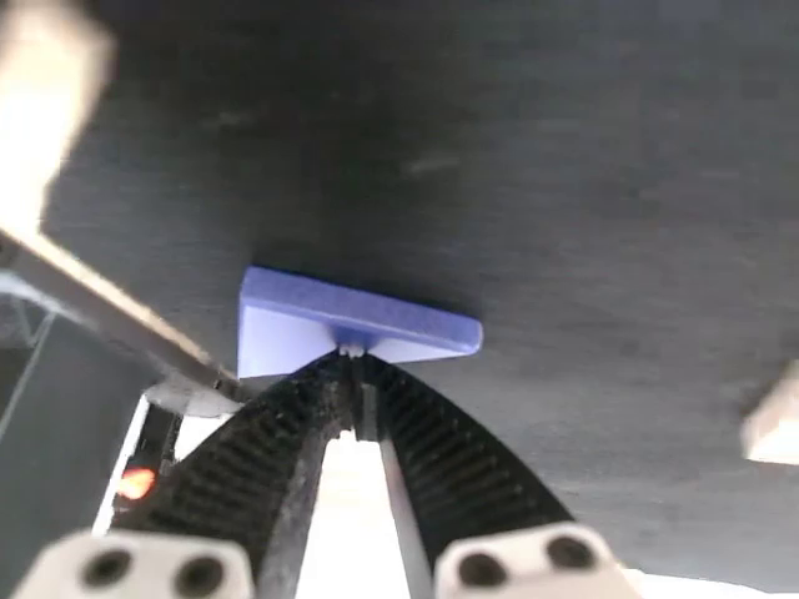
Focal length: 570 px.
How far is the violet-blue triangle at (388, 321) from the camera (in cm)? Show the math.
Actual size ≈ 4.6 cm
Endpoints: (239, 321), (480, 321)
Apparent size = 480 - 239 = 241 px
Depth = focal length * actual size / apparent size = 570 * 4.6 / 241 = 10.9 cm
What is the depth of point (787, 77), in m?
0.055
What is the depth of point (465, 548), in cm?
7.6
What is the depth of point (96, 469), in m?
0.138
